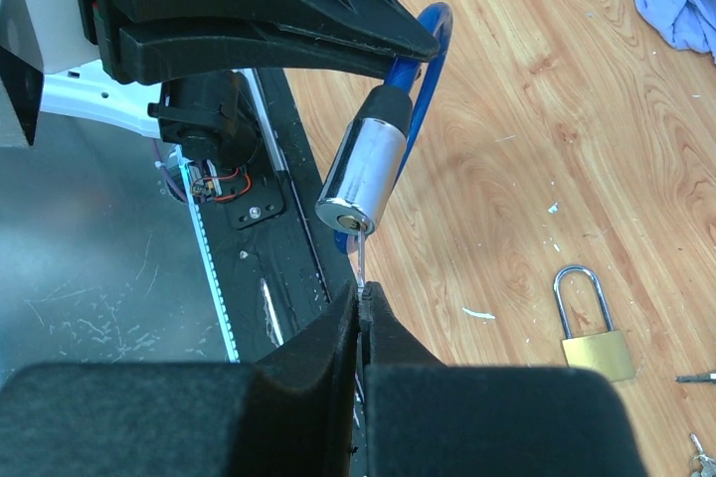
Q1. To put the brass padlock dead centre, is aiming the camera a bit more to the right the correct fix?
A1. yes

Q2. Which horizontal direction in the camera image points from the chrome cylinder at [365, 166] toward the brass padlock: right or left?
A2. right

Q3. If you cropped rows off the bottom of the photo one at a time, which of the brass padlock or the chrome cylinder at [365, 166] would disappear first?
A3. the brass padlock

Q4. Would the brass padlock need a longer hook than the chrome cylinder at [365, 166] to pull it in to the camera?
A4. yes

